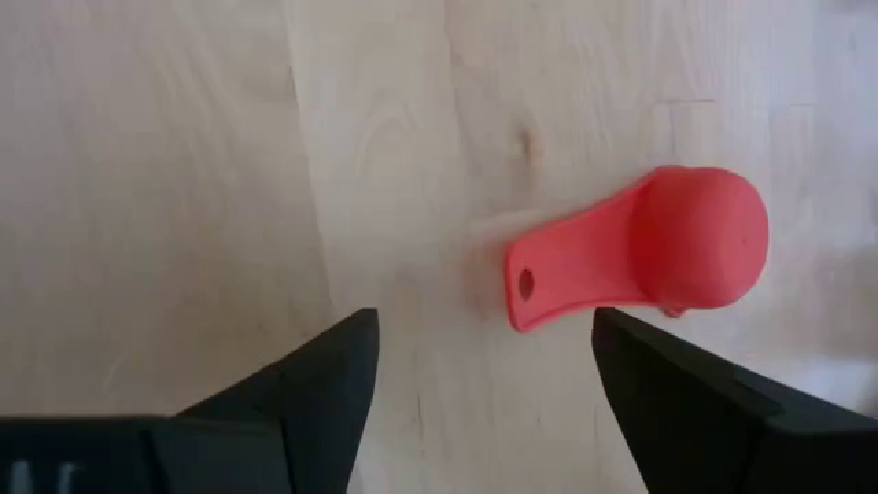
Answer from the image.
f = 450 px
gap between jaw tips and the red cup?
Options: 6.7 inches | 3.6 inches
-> 3.6 inches
